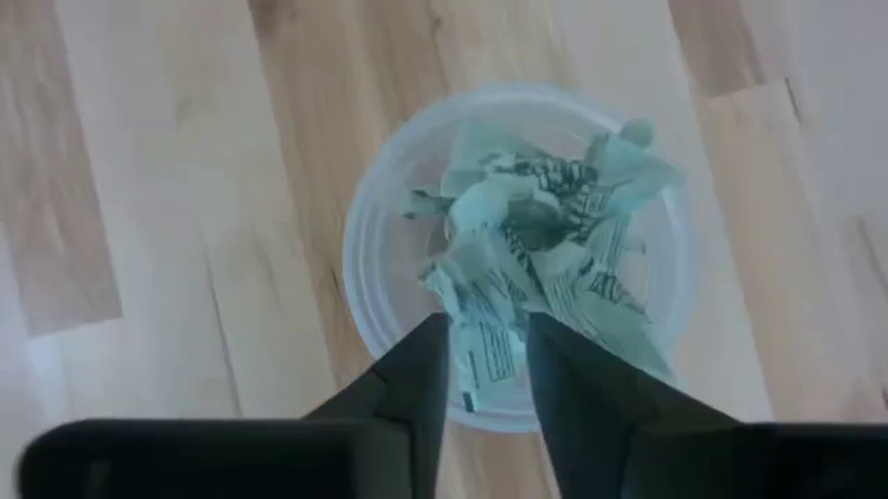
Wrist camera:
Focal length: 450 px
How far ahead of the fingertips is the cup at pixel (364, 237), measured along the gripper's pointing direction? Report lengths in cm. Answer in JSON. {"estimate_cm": 3.9}
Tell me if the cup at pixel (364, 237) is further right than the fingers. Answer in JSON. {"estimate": false}
